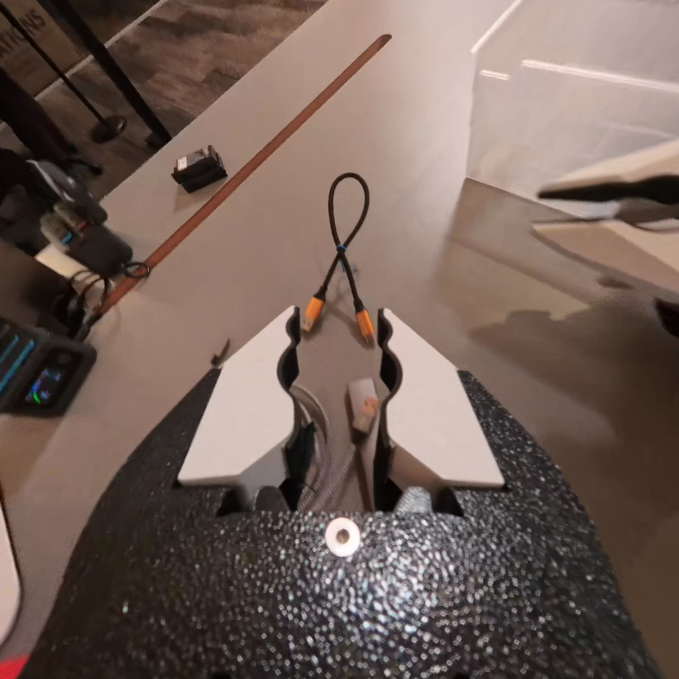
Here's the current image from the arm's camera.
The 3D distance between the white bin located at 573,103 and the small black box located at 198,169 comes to 36.5 cm.
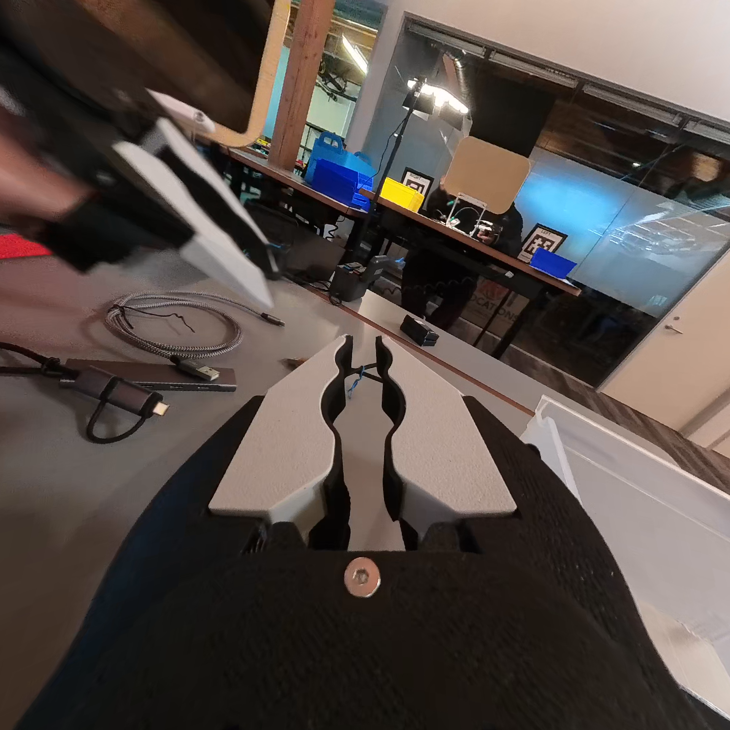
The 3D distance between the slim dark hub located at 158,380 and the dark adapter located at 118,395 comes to 3.8 cm.
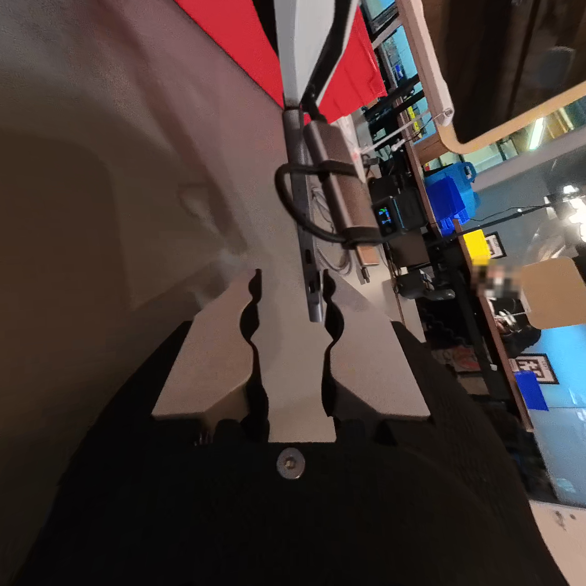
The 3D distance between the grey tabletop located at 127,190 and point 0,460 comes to 11.3 cm.
